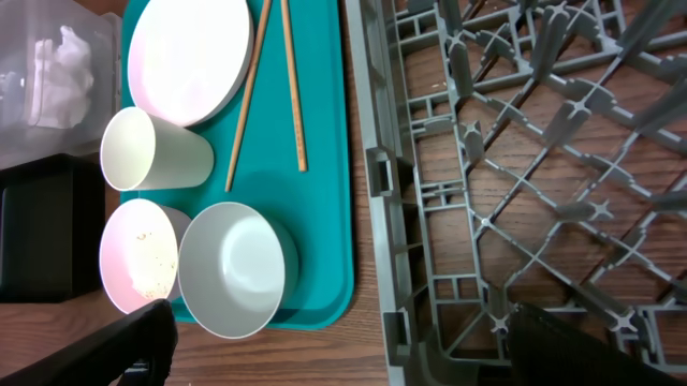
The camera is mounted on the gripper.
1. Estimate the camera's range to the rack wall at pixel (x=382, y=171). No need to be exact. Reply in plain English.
Estimated at 219 mm.
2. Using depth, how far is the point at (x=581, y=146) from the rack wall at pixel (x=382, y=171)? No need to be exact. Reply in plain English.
I'd say 152 mm.
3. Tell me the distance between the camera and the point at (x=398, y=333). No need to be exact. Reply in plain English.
The depth is 202 mm.
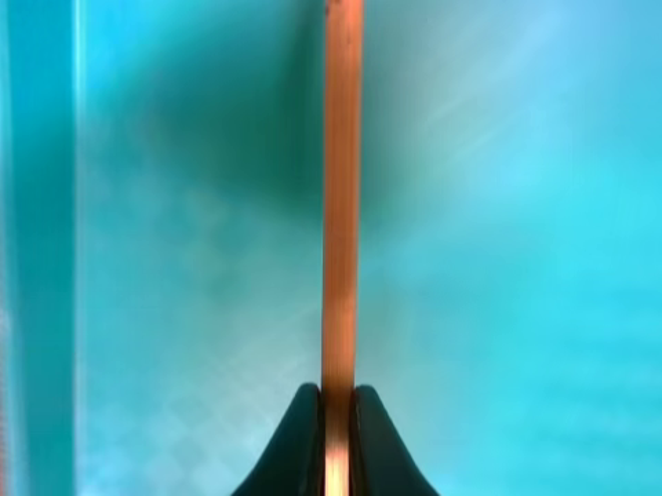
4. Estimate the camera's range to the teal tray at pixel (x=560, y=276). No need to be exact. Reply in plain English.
Estimated at 131 mm.
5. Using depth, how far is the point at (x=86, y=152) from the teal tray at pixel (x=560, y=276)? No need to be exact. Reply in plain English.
I'd say 141 mm.
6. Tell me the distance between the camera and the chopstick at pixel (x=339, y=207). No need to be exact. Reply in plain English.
The depth is 93 mm.
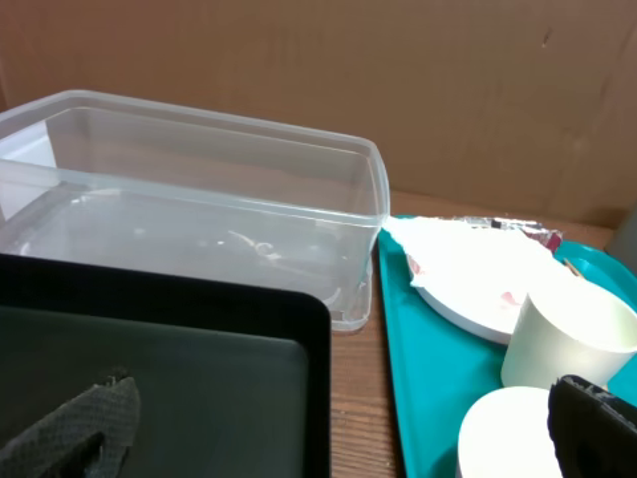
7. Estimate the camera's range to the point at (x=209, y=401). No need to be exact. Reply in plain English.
Estimated at 276 mm.
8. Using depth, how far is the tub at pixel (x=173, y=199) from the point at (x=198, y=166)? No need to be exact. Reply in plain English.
I'd say 184 mm.
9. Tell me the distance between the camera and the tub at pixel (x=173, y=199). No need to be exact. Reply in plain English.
The depth is 297 mm.
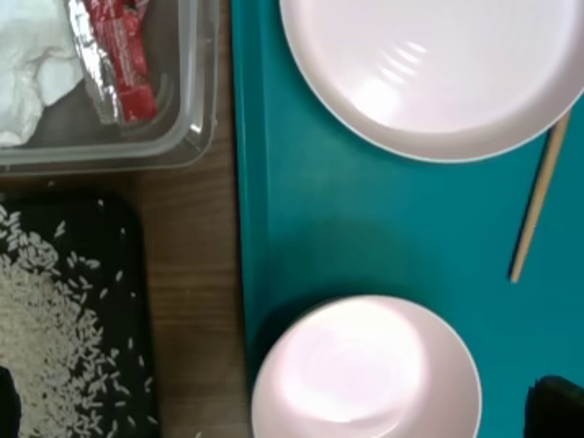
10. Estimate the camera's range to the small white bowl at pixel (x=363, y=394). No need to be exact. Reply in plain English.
Estimated at 319 mm.
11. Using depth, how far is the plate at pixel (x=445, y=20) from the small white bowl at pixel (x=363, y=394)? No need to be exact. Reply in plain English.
I'd say 223 mm.
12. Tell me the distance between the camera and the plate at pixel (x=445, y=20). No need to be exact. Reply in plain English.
The depth is 303 mm.
